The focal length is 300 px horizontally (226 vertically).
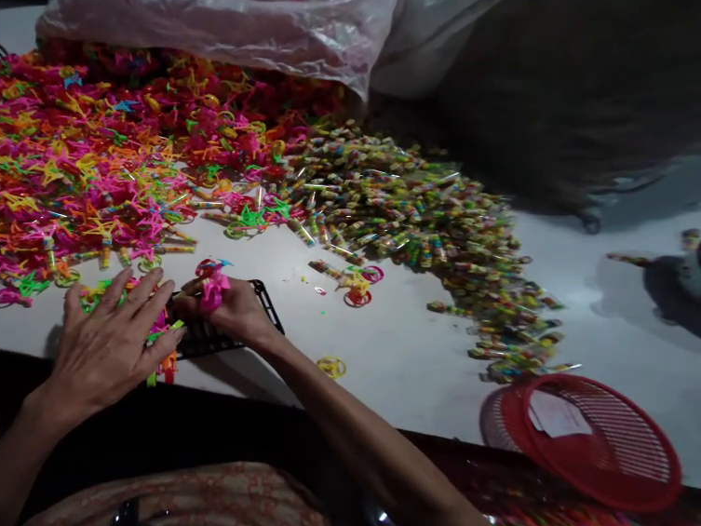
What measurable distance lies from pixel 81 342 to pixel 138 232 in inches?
8.46

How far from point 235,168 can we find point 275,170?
66mm

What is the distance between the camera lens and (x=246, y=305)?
0.28m

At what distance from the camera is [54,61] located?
36.2 centimetres

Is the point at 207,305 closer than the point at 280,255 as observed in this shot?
Yes

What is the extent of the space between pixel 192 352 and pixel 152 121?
0.47 metres

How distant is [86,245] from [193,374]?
0.853ft

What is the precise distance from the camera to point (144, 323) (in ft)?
0.69

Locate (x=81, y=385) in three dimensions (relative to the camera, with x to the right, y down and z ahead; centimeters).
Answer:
(-18.0, 12.3, 16.1)

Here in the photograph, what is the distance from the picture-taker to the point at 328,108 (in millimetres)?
548

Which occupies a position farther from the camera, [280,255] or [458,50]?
[458,50]

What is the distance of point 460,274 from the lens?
530 millimetres

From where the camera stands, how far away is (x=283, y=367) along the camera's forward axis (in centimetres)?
28.5

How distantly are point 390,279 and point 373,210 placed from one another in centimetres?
13.7

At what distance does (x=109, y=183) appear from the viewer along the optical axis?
0.30 metres

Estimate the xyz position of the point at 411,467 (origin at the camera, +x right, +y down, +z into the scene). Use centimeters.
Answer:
(4.2, 22.4, 30.4)

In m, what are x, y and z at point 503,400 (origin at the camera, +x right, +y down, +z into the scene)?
(0.154, 0.209, 0.467)

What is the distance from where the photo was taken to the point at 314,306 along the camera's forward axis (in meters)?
0.42

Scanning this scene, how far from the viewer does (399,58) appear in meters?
0.59

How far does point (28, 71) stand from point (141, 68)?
23.3 cm
